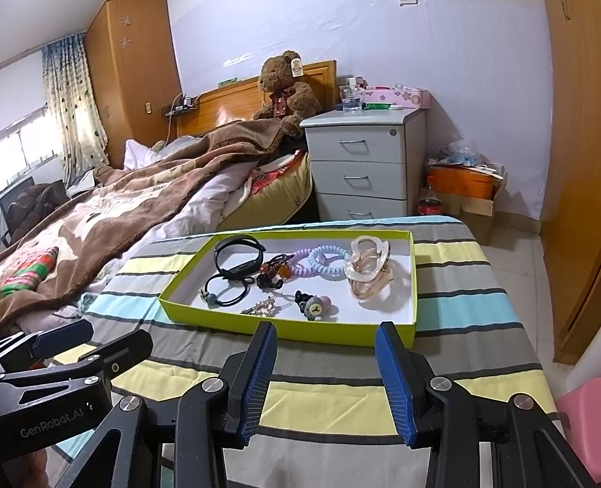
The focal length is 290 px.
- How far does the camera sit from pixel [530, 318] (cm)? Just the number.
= 71.1
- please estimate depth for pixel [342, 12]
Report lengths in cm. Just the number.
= 111.4
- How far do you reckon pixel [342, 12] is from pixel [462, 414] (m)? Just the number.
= 1.639
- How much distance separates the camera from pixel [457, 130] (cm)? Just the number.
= 112.2
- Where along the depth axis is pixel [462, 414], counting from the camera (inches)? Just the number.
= 2.2
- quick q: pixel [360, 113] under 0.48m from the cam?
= no
